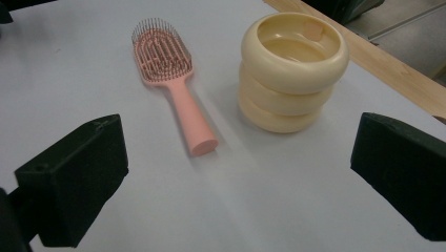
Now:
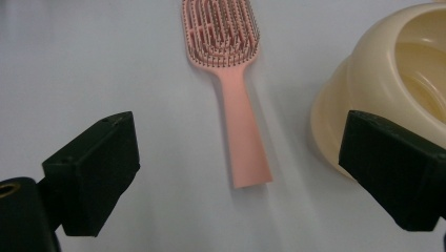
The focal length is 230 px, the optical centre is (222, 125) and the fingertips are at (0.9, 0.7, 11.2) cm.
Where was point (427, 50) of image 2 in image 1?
[285, 42]
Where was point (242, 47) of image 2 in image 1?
[181, 67]
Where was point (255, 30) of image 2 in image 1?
[188, 57]
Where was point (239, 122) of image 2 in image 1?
[186, 108]
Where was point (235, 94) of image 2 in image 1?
[181, 95]
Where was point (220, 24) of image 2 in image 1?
[163, 57]
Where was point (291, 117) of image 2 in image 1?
[226, 105]
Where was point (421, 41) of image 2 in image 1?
[278, 36]
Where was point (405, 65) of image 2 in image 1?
[279, 53]
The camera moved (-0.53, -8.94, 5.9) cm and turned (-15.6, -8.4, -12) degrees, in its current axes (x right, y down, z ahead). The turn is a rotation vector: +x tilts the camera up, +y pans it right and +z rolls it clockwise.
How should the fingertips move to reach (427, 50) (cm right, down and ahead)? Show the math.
In image 1: (285, 42)
Lens distortion: small
Corrected for the turn = (285, 42) rotated by (15.6, 8.4, 12) degrees = (363, -23)
Parallax in y = -23 - 50 = -73 px
Pixels from centre = -23 - 125 = -148 px
Depth = (focal length × move down - pixels from centre × move ahead) / parallax = (230 × (-8.94) - (-148) × 5.9) / (-73) = (-2056.2 - (-873.2)) / (-73) = -1183 / (-73) = 16.2 cm
Right of the camera ≈ 14.6 cm
Down from the camera ≈ -5.4 cm
Offset = (right, down, depth) - fingertips = (14.6, -5.4, 16.2) - (0.9, 0.7, 11.2) = (13.7, -6.1, 5.0) cm
Between the fingers? no
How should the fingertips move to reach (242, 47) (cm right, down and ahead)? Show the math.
In image 1: (181, 67)
Lens distortion: small
Corrected for the turn = (181, 67) rotated by (15.6, 8.4, 12) degrees = (234, -10)
Parallax in y = -10 - 47 = -57 px
Pixels from centre = -10 - 125 = -135 px
Depth = (focal length × move down - pixels from centre × move ahead) / parallax = (230 × (-8.94) - (-135) × 5.9) / (-57) = (-2056.2 - (-796.5)) / (-57) = -1259.7 / (-57) = 22.1 cm
Right of the camera = (x - centre x) × depth / focal length = (242 - 222) × 22.1 / 230 = 1.9 cm
Down from the camera = (y - centre y) × depth / focal length = (47 - 125) × 22.1 / 230 = -7.5 cm
Offset = (right, down, depth) - fingertips = (1.9, -7.5, 22.1) - (0.9, 0.7, 11.2) = (1.0, -8.2, 10.9) cm
Between the fingers? no
